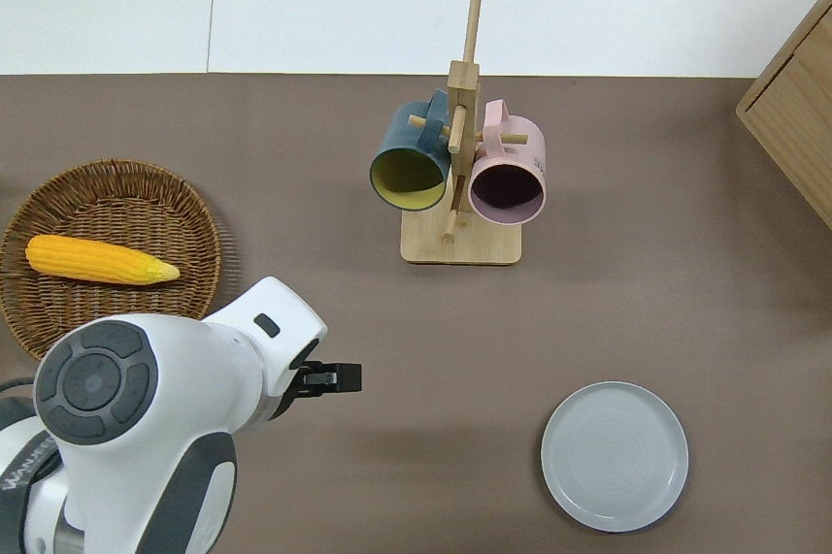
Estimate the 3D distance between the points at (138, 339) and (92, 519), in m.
0.108
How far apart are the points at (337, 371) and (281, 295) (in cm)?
11.0
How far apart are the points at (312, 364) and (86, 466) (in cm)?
27.5
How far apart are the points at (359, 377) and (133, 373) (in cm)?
29.6
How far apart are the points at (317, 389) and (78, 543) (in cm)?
27.0
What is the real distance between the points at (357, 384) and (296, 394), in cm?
7.1
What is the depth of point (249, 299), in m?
0.517
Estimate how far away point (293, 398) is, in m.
0.582
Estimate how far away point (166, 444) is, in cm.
39.2
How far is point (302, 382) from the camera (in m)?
0.594
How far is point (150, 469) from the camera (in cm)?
38.8
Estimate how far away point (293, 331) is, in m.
0.514
